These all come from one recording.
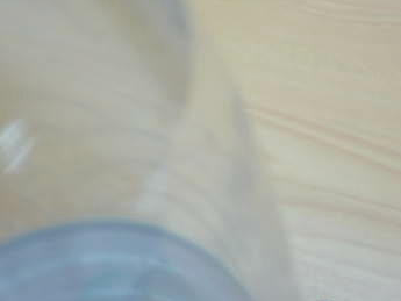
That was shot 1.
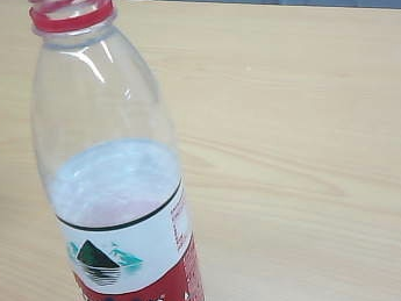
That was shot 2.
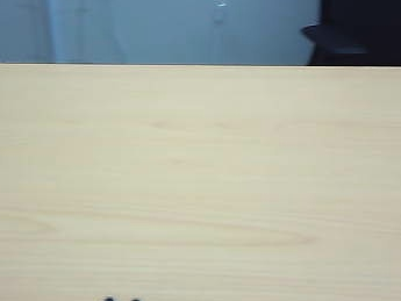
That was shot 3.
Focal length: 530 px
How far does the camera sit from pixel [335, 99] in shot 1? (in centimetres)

Around 29.7cm.

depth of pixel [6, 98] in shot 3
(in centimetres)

Around 61.9cm.

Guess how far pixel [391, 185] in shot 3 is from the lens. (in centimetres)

Around 45.3cm.

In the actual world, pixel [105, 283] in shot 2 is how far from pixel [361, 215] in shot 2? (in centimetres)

Around 21.9cm.

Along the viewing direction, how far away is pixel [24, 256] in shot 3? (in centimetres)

Around 37.0cm.

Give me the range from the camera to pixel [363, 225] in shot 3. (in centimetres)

Around 40.4cm.

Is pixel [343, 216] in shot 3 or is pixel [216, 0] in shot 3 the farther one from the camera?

Pixel [216, 0] in shot 3.

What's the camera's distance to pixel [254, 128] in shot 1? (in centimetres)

Around 28.8cm.

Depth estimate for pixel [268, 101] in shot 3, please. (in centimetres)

Around 60.7cm.

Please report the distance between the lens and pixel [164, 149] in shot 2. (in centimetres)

Around 22.0cm.

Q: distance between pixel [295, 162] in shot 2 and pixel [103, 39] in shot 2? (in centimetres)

Around 28.1cm.

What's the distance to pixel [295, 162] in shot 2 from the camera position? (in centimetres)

Around 45.0cm.

